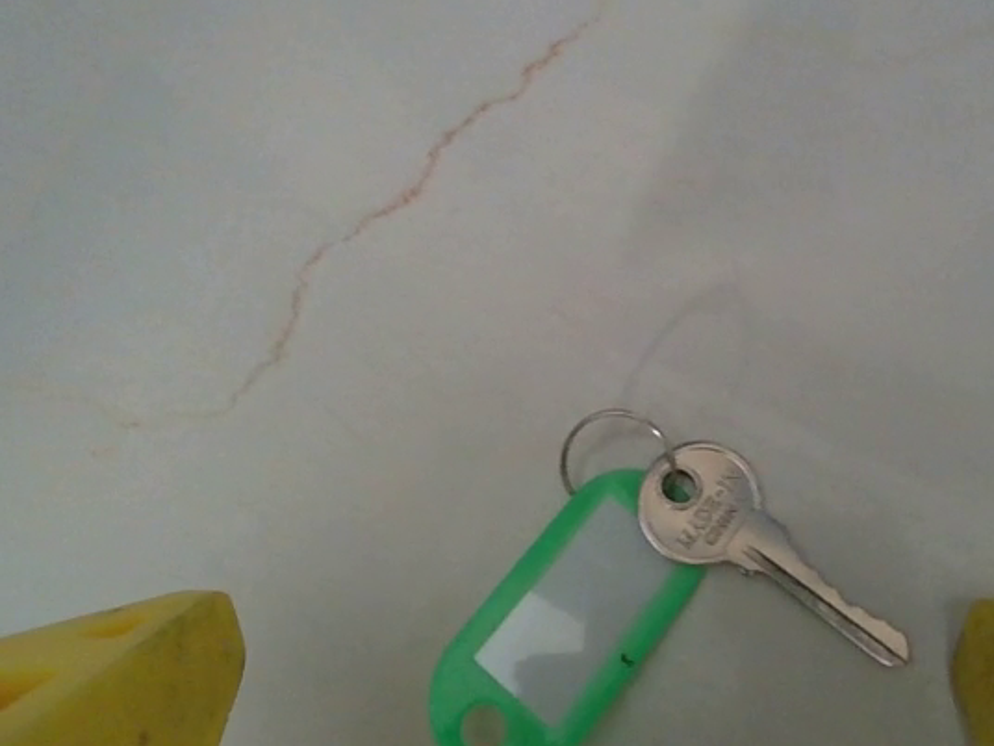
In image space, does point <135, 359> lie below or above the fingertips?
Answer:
above
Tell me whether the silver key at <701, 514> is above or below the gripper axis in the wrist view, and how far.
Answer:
0.006 metres up
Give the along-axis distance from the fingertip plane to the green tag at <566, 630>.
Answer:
0.008 metres
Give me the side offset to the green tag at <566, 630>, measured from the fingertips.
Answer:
0.005 metres left
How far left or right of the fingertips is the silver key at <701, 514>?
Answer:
0.015 metres right
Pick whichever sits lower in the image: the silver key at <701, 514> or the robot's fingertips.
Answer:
the robot's fingertips
